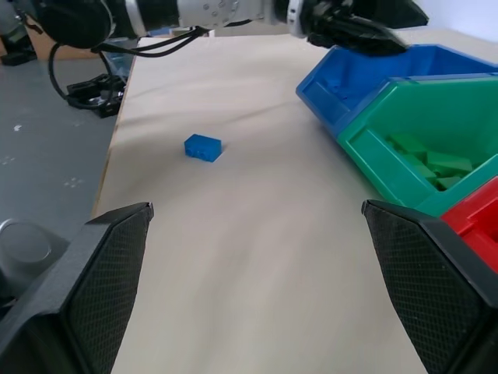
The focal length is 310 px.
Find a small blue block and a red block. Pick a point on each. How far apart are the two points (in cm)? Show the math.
Small blue block: pixel (201, 147), depth ≈ 29.6 cm
Red block: pixel (472, 217), depth ≈ 16.8 cm
Offset across the image ≈ 17.6 cm
Depth offset = 29.6 − 16.8 = 12.8 cm
Straight-line distance = √(offset across the image² + depth offset²) = √(17.6² + 12.8²) = 21.8 cm
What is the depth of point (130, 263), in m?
0.081
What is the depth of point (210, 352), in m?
0.159
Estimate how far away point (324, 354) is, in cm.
15.8
